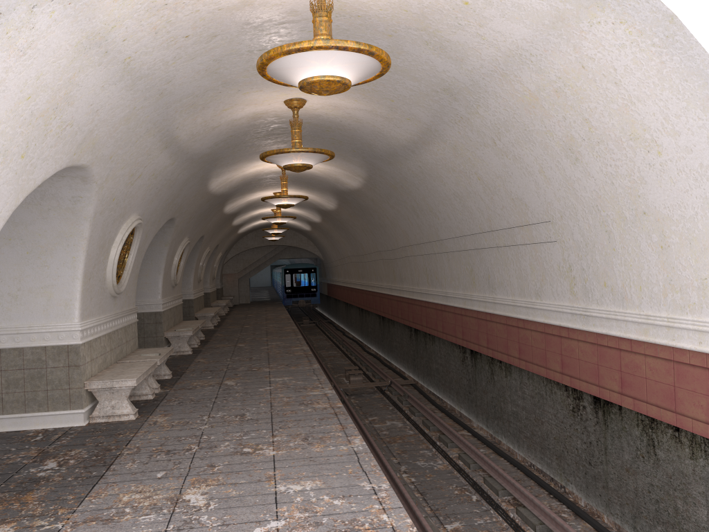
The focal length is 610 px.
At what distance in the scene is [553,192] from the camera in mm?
6531

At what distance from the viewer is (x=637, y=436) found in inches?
232

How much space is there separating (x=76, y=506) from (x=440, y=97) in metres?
5.30

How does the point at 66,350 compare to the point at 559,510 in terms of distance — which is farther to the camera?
the point at 66,350

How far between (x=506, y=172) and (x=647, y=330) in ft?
8.44

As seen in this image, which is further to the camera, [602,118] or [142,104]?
[142,104]

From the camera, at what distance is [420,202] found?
36.2 ft

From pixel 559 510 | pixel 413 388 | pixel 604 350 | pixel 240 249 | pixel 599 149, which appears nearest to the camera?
pixel 599 149

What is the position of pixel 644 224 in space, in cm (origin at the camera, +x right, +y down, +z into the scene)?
(249, -36, 527)

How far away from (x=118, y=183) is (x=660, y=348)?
6.06 m

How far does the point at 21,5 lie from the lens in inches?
135

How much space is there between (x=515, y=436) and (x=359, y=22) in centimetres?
611

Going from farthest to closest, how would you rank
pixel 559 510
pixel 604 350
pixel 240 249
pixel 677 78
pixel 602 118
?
pixel 240 249 → pixel 559 510 → pixel 604 350 → pixel 602 118 → pixel 677 78

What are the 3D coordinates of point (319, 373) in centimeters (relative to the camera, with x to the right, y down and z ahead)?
(-59, 180, 1032)

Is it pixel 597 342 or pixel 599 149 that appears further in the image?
pixel 597 342

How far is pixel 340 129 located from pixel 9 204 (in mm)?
5688

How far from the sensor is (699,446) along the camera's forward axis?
505 cm

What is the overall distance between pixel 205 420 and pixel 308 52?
4.75 meters

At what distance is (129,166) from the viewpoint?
7.27 m

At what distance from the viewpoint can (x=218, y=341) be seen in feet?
51.3

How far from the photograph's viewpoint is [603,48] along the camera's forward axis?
4.44 meters

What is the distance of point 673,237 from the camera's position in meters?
4.97

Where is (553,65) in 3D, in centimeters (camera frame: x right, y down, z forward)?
(163, -164, 501)
